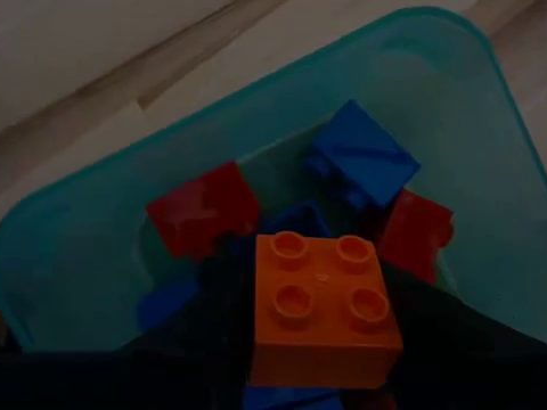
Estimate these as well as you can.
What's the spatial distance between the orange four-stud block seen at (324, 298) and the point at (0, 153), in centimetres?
In the real scene, the orange four-stud block seen at (324, 298) and the point at (0, 153) are separated by 14.1 cm, point to point.
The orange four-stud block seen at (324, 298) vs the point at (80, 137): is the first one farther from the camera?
no
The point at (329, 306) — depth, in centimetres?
The depth of the point at (329, 306) is 8.0 cm.
